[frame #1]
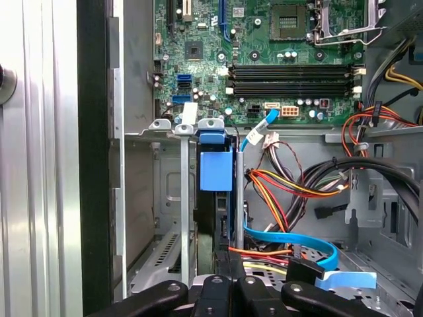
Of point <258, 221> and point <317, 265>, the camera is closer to point <317, 265>.
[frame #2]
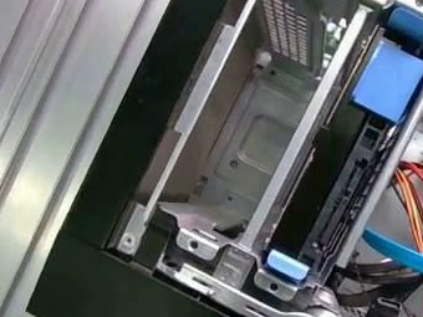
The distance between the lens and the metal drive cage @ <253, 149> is 0.352 metres.
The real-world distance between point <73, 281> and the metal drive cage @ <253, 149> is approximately 0.190 metres.
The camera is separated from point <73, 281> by 0.189 metres.
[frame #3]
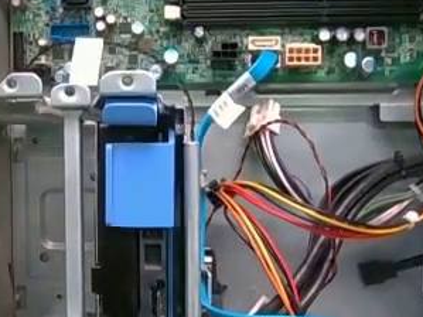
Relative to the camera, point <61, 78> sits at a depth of 0.305 metres.
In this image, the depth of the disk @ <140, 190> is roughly 0.173 metres.
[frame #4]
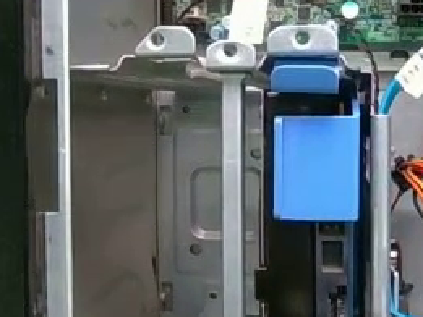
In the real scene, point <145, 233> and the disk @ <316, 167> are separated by 0.162 metres, point to point.
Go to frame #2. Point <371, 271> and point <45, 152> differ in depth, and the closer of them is point <371, 271>.
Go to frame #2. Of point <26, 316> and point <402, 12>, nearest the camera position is point <402, 12>.
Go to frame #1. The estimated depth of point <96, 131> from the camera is 0.163 metres.
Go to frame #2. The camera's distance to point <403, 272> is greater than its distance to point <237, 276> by 0.063 metres.
